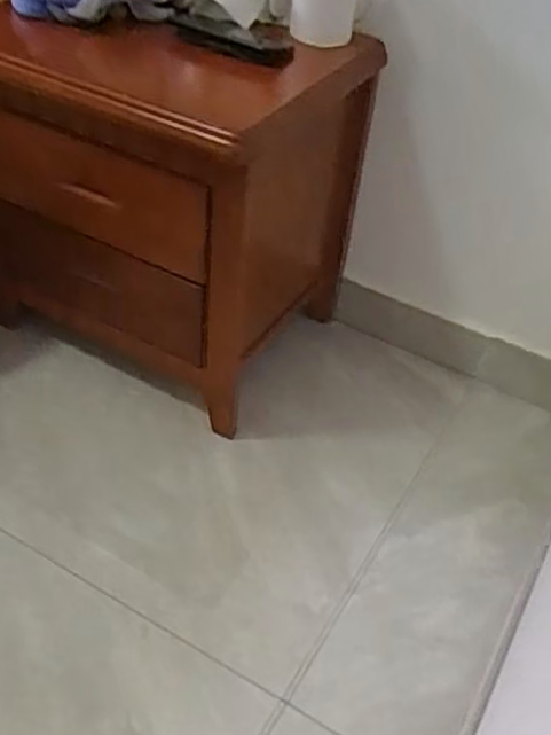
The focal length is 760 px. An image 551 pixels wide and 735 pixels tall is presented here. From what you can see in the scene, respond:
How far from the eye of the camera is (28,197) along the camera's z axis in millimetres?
1043

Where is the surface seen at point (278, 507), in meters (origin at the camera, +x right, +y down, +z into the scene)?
(0.005, 0.200, 1.074)

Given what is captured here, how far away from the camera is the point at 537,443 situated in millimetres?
1217

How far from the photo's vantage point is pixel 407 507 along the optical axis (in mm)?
1103

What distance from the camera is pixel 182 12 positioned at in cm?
105.9

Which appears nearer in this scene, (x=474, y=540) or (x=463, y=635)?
(x=463, y=635)

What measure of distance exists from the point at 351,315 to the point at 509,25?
528mm

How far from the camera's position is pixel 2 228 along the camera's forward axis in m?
1.112

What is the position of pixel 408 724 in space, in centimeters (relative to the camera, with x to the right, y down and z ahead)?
(15.5, 41.5, 85.9)

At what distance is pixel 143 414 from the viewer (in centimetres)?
117.6

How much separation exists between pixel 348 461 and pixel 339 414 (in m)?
0.119

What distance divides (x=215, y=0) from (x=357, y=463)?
0.674m

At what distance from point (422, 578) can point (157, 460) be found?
41.6 centimetres

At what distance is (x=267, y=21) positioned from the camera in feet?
3.526

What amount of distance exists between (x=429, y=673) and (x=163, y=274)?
617 millimetres

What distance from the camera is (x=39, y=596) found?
3.075 feet

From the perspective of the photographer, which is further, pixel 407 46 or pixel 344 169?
pixel 344 169

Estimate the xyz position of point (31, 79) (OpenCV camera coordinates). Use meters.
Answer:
(-0.287, -0.337, 0.910)

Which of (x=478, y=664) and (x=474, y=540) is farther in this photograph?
(x=474, y=540)

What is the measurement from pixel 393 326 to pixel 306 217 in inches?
10.52

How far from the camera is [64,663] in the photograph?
880 millimetres
